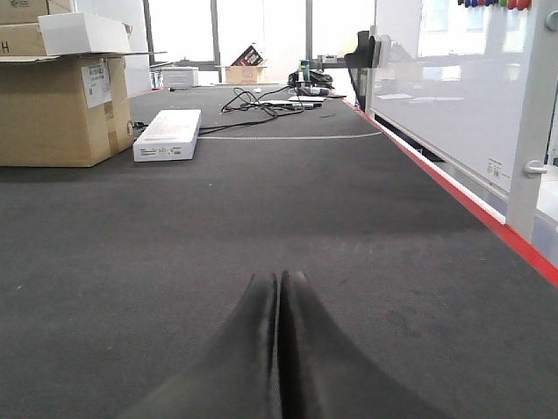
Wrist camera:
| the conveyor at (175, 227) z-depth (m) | 0.672 |
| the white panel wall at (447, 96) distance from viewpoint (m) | 0.946 |
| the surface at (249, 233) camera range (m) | 0.646 |
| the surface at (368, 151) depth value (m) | 1.124 |
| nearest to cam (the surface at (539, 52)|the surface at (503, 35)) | surface at (539, 52) |
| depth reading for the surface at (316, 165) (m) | 1.010 |
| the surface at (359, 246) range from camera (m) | 0.594 |
